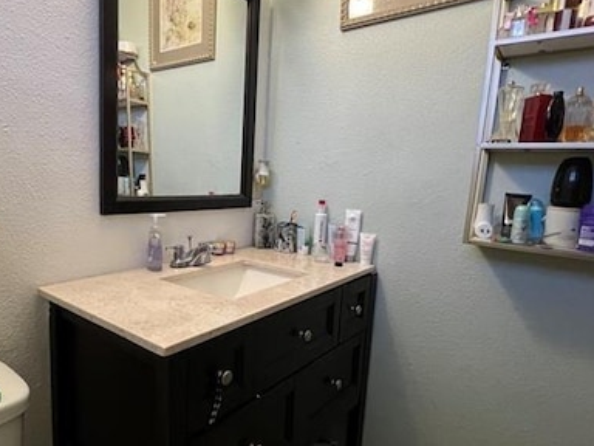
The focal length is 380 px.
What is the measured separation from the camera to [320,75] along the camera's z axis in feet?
4.76

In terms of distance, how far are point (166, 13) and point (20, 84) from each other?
1.71ft

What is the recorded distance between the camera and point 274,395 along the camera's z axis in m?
0.92

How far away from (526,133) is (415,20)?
0.50 metres

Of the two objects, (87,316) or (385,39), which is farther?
(385,39)

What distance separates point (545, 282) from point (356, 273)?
486 mm

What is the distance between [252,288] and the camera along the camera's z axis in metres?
1.31

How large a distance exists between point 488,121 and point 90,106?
41.9 inches

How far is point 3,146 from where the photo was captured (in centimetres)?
75

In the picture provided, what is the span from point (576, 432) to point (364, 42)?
130 cm

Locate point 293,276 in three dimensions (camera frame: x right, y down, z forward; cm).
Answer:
(-3, 17, 123)

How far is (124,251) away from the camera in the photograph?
1051mm

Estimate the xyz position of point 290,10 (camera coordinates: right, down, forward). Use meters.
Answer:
(-0.05, -0.82, 1.50)

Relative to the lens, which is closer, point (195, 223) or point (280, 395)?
point (280, 395)

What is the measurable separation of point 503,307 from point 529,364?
17cm

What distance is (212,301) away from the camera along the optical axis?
0.87m

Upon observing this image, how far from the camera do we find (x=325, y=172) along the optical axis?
4.83 feet

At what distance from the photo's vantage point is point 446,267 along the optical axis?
1.30 meters

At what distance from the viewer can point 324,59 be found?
4.73ft

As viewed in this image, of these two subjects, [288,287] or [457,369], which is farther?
[457,369]

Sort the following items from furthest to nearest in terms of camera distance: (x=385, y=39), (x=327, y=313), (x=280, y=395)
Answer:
(x=385, y=39), (x=327, y=313), (x=280, y=395)

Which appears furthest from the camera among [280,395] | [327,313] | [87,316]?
[327,313]

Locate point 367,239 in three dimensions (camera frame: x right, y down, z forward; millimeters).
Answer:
(222, 58, 1391)
